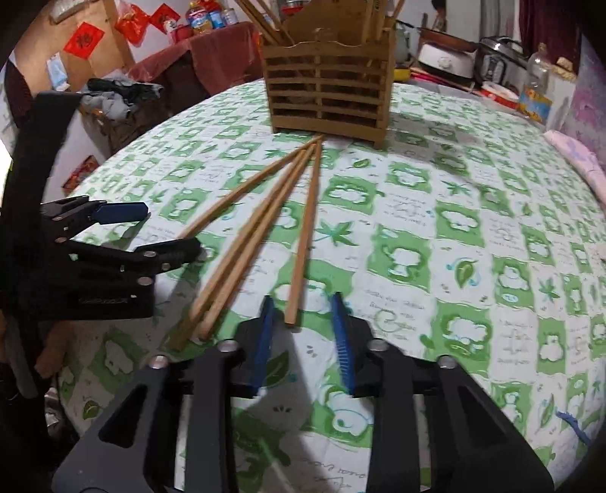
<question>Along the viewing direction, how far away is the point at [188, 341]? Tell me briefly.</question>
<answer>11.4 centimetres, roughly.</answer>
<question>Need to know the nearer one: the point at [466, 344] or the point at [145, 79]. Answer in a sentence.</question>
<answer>The point at [466, 344] is nearer the lens.</answer>
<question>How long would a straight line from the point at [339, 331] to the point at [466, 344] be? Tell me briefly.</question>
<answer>Close to 8.0 centimetres.</answer>
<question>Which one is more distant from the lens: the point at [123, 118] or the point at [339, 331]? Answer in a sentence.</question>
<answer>The point at [123, 118] is further.</answer>
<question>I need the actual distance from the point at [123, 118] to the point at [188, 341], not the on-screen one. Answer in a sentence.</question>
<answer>It comes to 176.7 centimetres.</answer>
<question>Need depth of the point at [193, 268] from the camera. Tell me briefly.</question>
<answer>Roughly 14.8 centimetres.</answer>
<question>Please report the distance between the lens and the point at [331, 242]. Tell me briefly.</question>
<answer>Depth: 15.4 centimetres.</answer>
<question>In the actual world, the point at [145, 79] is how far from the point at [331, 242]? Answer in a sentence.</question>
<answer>I get 213.2 centimetres.</answer>
